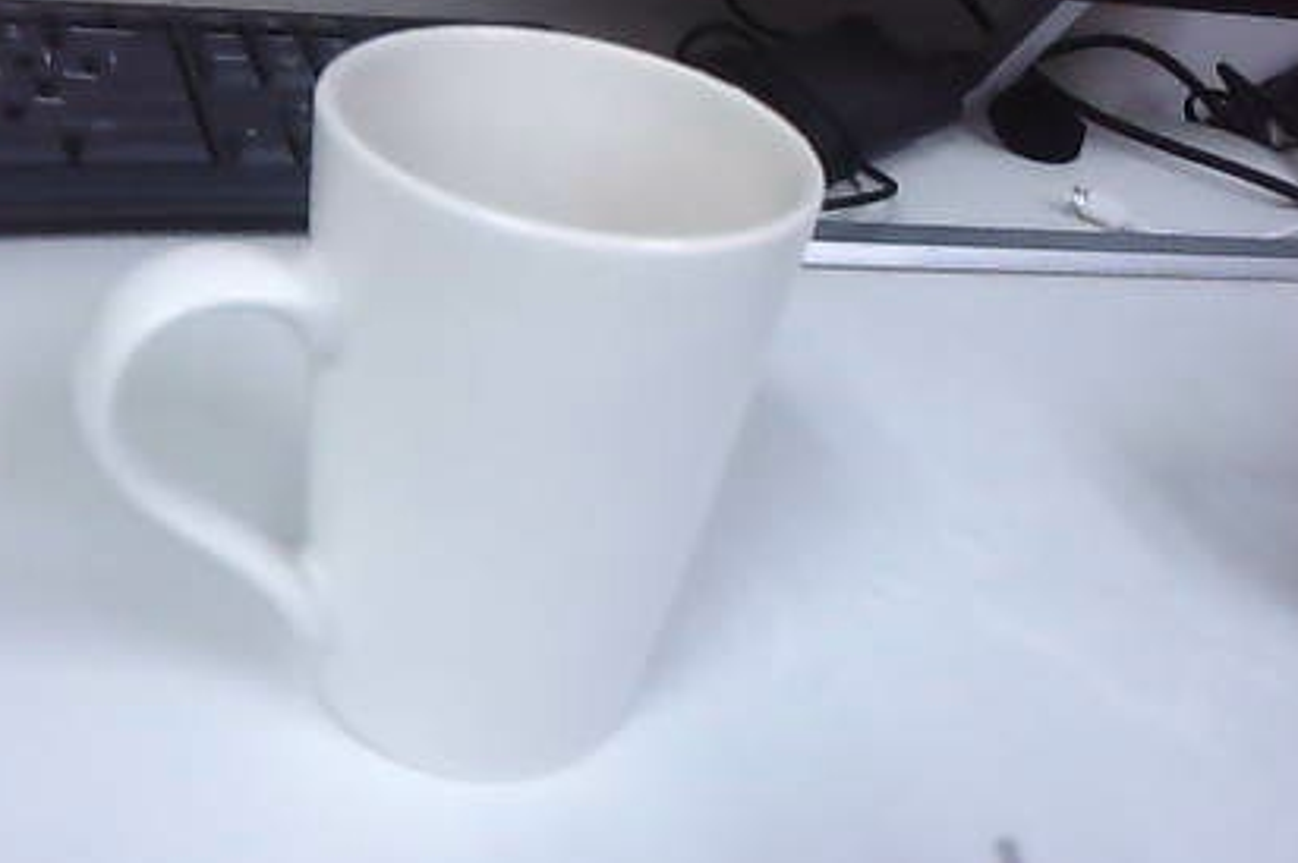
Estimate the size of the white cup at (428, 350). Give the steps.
True size: about 12.3 cm
Endpoints: (309, 641), (557, 35)
Size in the image = sqrt((557 - 309)^2 + (641 - 35)^2) = 655 px
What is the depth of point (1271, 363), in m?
0.494
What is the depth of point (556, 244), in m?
0.204
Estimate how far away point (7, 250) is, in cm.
39.8
